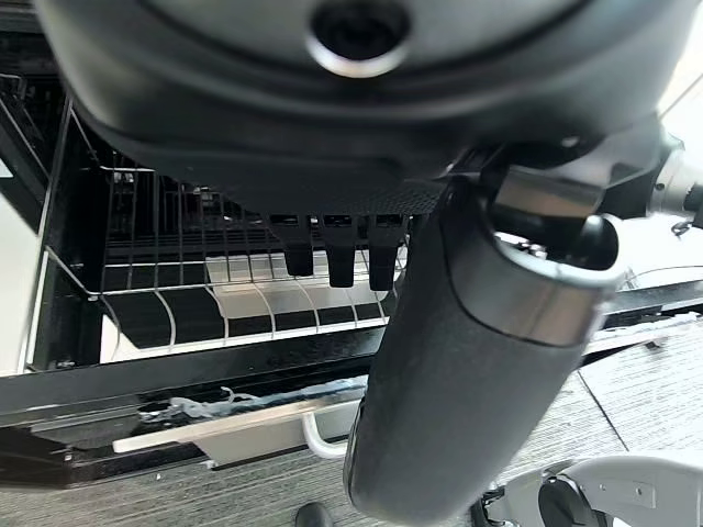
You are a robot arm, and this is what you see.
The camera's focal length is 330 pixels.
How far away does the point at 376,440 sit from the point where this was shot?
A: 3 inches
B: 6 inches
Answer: A
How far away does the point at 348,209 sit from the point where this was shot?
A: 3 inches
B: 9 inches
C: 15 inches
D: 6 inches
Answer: A
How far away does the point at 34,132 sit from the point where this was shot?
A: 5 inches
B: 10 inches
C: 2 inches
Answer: B
